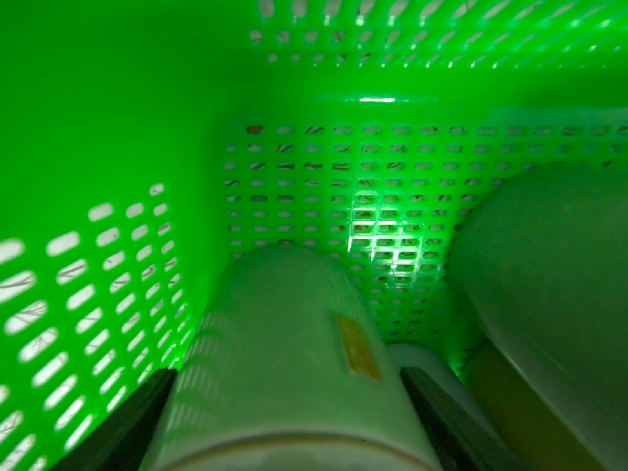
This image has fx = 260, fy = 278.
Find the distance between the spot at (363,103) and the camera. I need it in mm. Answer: 98 mm.
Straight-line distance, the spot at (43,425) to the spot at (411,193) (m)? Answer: 0.134 m.
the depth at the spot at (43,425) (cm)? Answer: 6.2 cm.
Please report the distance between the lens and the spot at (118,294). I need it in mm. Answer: 83 mm.
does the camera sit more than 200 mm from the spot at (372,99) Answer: No.
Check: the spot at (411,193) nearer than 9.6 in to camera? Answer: Yes.
